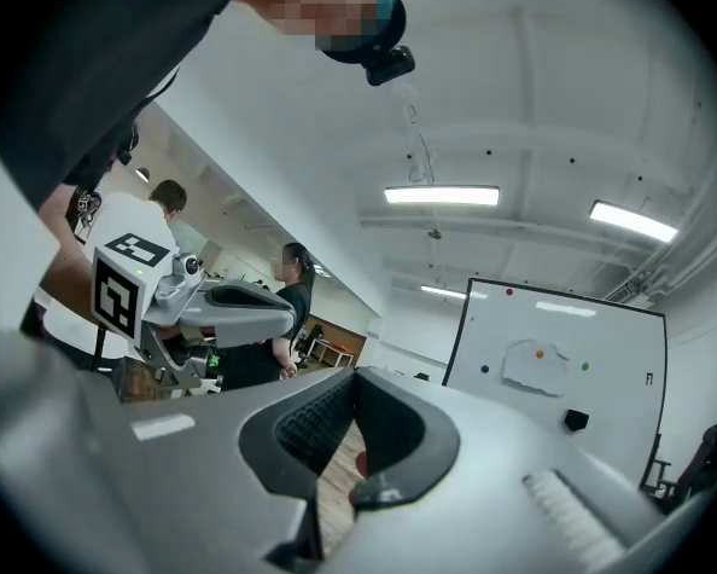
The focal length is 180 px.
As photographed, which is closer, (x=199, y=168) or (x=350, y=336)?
(x=199, y=168)

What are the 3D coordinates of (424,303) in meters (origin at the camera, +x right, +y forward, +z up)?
(1.935, 5.186, -0.505)

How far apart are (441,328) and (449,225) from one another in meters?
2.945

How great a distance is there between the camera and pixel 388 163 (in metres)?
2.409

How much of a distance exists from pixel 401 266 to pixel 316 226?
2659mm

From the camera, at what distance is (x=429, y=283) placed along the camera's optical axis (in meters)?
4.794

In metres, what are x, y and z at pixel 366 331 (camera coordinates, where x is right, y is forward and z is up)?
(0.236, 5.369, -1.341)

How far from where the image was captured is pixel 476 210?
251.3 centimetres

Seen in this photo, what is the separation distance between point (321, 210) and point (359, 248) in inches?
50.56

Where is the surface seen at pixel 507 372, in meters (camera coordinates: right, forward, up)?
(0.611, 0.592, -0.357)

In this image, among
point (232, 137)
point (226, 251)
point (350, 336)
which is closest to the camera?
point (232, 137)

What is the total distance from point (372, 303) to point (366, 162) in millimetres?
3394

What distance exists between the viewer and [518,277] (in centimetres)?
319.6

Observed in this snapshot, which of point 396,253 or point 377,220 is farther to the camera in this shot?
point 396,253

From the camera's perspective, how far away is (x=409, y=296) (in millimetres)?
5449

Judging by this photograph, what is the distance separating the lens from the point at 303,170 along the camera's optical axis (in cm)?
249.3

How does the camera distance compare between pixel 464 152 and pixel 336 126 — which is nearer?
pixel 464 152

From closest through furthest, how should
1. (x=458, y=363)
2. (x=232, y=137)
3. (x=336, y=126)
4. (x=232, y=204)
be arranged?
(x=458, y=363) → (x=232, y=137) → (x=336, y=126) → (x=232, y=204)

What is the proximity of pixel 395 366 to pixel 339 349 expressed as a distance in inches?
66.71

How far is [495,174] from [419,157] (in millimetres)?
1073

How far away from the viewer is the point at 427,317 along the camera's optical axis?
5.001 meters

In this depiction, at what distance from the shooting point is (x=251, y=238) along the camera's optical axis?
4.718m

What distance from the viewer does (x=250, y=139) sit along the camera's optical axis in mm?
1758
